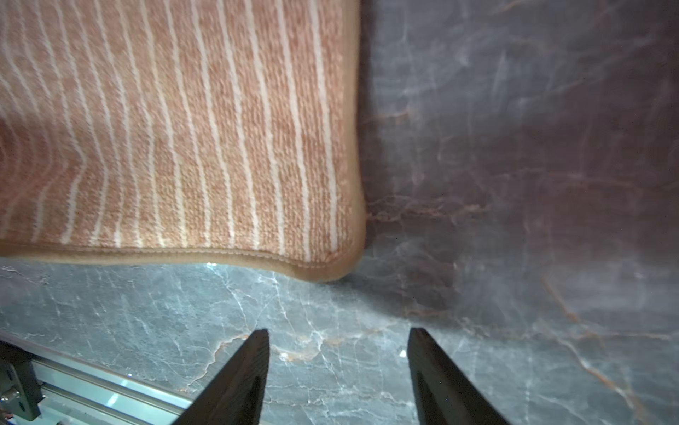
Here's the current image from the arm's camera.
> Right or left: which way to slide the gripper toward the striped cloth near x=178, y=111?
left
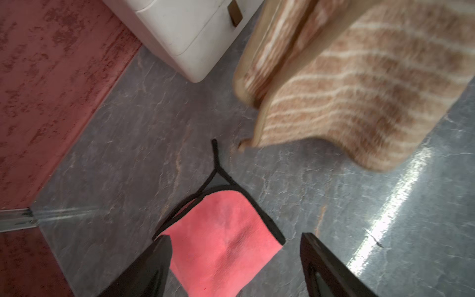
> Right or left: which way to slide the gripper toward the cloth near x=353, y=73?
right
